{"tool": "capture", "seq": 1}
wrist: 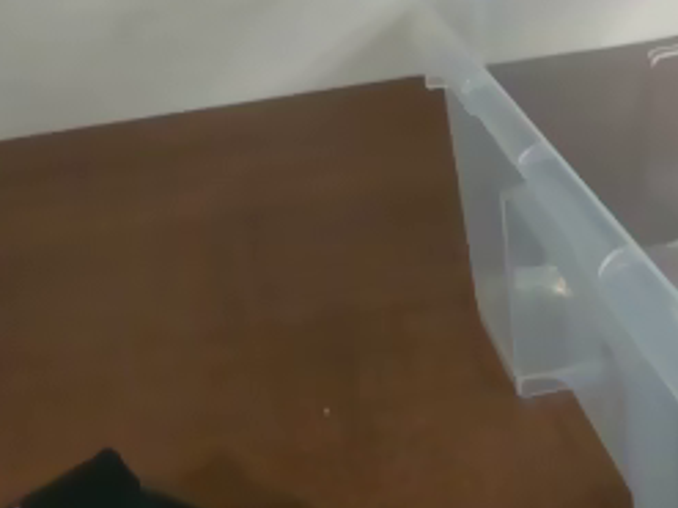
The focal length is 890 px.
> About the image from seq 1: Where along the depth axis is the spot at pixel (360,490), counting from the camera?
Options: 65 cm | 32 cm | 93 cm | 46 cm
32 cm
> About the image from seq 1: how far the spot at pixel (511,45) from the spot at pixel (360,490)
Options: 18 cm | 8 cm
18 cm
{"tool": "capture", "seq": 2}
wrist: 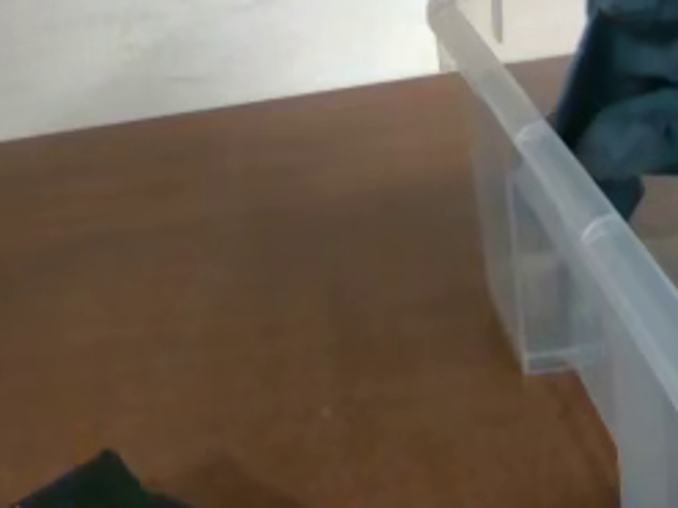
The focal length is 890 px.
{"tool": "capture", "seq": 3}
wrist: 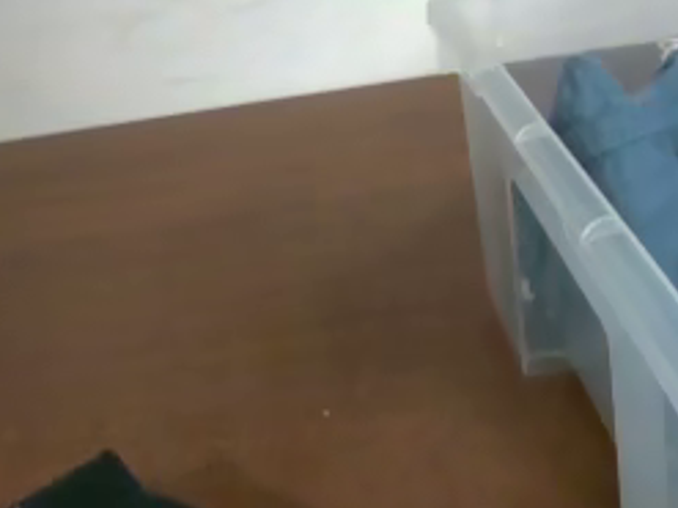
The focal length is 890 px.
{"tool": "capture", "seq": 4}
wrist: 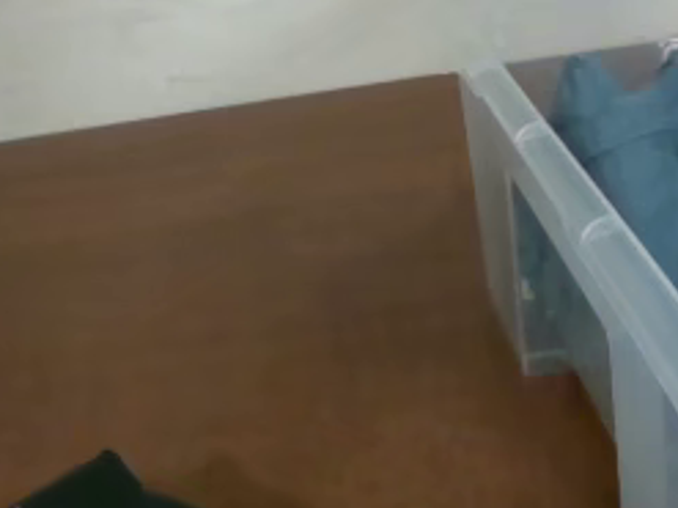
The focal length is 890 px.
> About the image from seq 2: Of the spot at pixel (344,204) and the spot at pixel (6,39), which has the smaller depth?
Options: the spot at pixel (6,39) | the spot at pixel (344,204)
the spot at pixel (344,204)
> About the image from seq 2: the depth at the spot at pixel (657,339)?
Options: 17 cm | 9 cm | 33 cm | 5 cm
17 cm
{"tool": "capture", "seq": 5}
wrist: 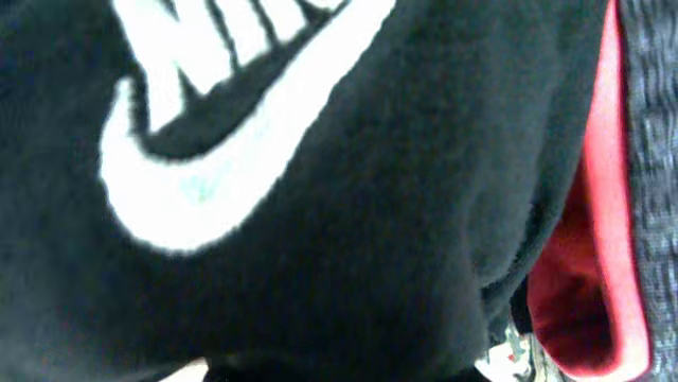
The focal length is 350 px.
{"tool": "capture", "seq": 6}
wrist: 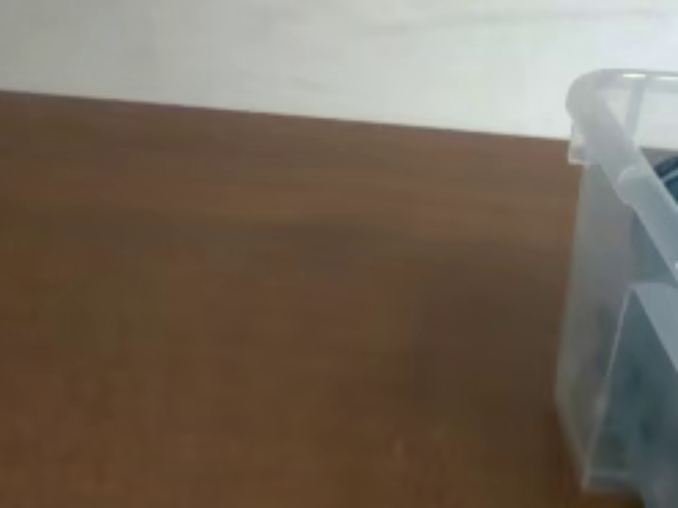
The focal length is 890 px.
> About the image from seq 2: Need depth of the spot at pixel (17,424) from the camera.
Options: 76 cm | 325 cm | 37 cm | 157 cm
37 cm
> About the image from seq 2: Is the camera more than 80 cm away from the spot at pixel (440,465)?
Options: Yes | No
No
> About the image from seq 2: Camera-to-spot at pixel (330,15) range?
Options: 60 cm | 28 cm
60 cm
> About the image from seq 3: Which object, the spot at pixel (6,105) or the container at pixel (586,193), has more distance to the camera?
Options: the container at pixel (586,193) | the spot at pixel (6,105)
the spot at pixel (6,105)
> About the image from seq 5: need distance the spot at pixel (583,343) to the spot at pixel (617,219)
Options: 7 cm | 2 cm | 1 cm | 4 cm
4 cm
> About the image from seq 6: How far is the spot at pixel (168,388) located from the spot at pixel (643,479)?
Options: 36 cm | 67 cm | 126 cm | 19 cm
19 cm
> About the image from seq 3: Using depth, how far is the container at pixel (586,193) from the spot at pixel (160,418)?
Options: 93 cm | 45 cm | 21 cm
21 cm
